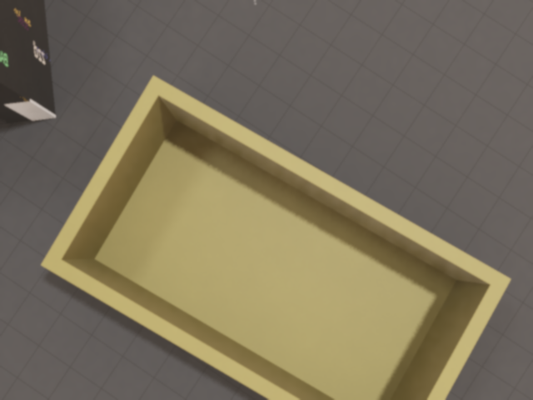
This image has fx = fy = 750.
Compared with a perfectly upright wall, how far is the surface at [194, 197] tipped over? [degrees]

90 degrees

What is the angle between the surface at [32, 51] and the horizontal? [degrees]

90 degrees

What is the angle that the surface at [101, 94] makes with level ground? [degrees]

0 degrees

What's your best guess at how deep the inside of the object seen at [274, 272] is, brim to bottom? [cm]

4.3 centimeters

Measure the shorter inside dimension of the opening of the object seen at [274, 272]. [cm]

5.9 centimeters

